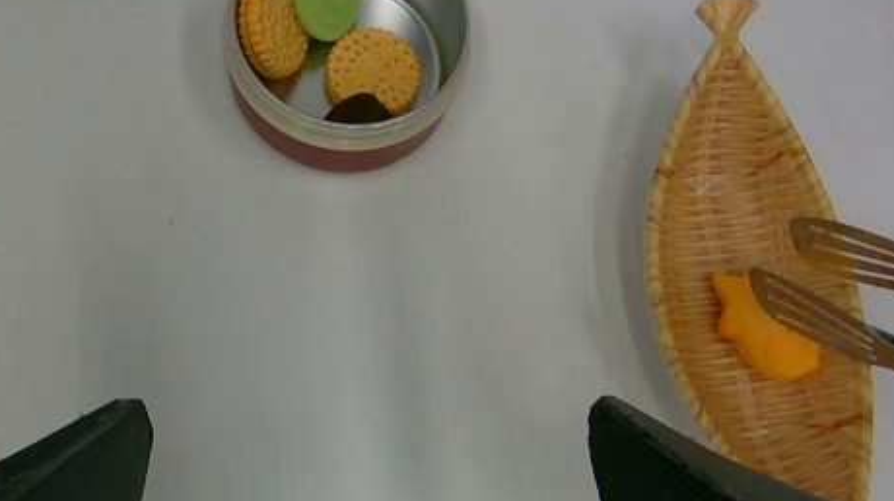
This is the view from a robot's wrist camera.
Input: Determine the axial distance between the fingertips and the orange woven leaf-shaped tray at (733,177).
(A) 49.9 centimeters (B) 23.3 centimeters
Output: B
Input: How far should the hand move laterally to line up with the orange woven leaf-shaped tray?
(A) 19.4 centimeters to the left (B) 19.4 centimeters to the right
Output: B
